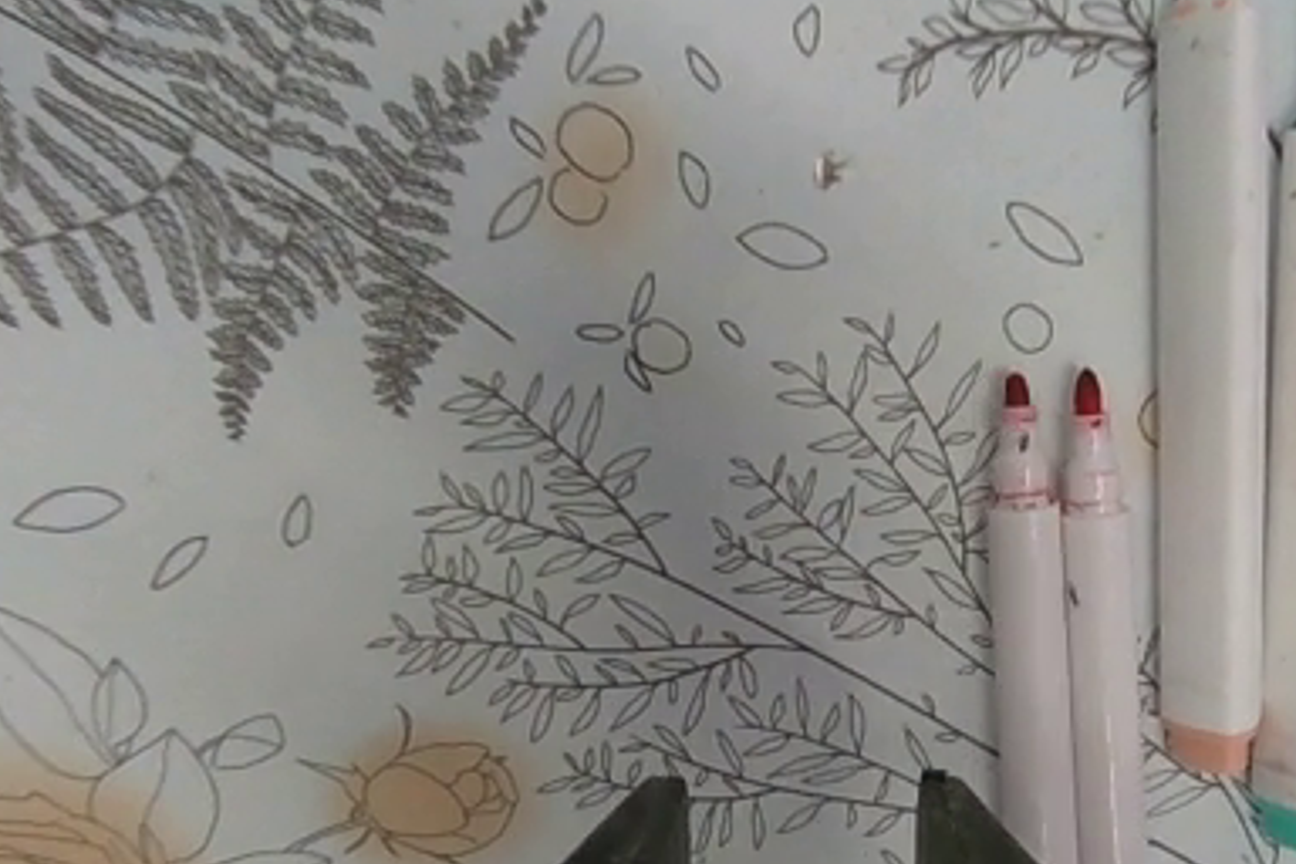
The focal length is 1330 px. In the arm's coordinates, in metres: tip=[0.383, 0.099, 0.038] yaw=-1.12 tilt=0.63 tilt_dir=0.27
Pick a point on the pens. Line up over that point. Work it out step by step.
Pens: pixel (1209, 318)
Going straight down, the gripper lands at: (778, 731)
Gap right in the image: about 0.052 m
Gap up in the image: about 0.054 m
Image right, in the arm's axes = (cos(yaw), sin(yaw)) = (cos(-1.12), sin(-1.12)) = (0.436, -0.900)
Image up, in the arm's axes = (-sin(yaw), cos(yaw)) = (0.900, 0.436)
Move = gap right * image right + gap up * image up = 0.052 * (0.436, -0.900) + 0.054 * (0.900, 0.436) = (0.071, -0.023) m
Target = tip + move = (0.383, 0.099) + (0.071, -0.023) = (0.454, 0.076) m
Length of the move = sqrt(0.071^2 + (-0.023)^2) = 0.075 m
Lined up before the move (within 0.02 m)? 0.075 >= 0.02, so no
